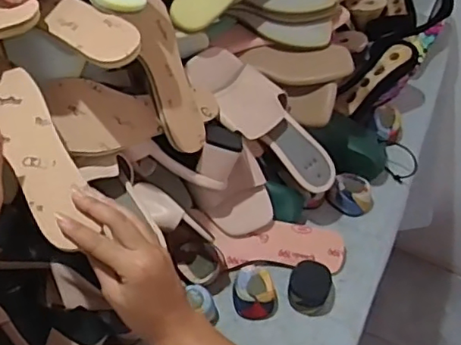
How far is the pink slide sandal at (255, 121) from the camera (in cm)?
73.3
